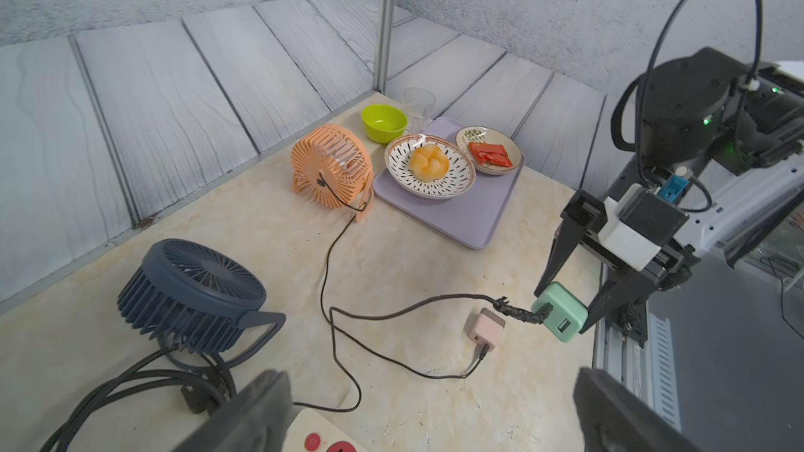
Which side of the frame should the arm head for if it wants to touch the green plug adapter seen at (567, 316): left or right? right
If the gripper closed right now aiming at the green plug adapter, on which side of the gripper, from the camera's view, would the green plug adapter be left behind, left or right? right
If horizontal pixel positions are counted from the image's left edge, is the red switch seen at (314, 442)'s value smaller or larger than the gripper's? smaller
Which side of the red switch is its far side from the gripper, right or left, as the camera sees it? left
